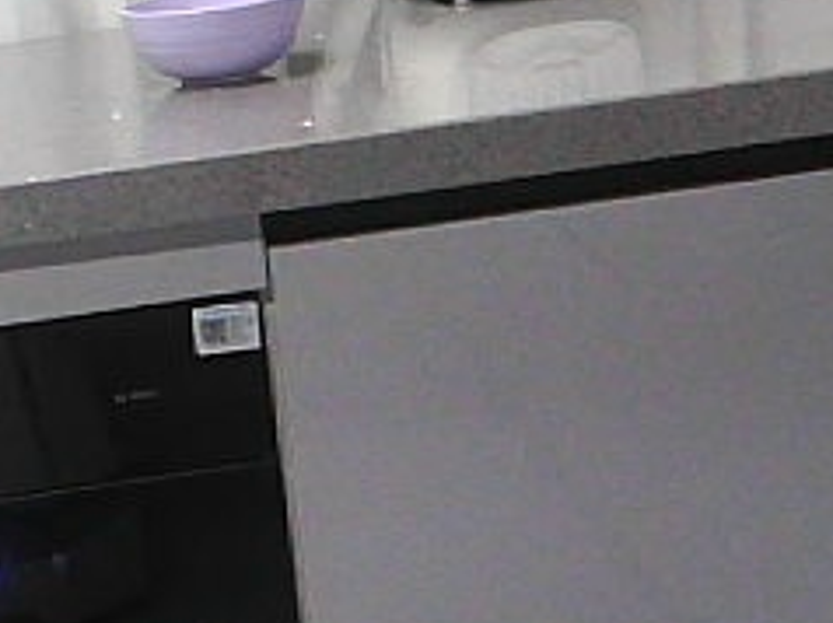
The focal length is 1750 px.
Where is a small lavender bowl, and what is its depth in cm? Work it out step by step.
Location: (211, 36)
Endpoints: (136, 46), (299, 23)
Apparent size = √((299 − 136)² + (46 − 23)²) = 165 px
Physical size ≈ 11.4 cm
Distance from the camera = focal length × physical size / apparent size = 1750 × 11.4 / 165 = 120.9 cm
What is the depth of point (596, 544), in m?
1.12
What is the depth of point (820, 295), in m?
1.07
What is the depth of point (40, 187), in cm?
100.8
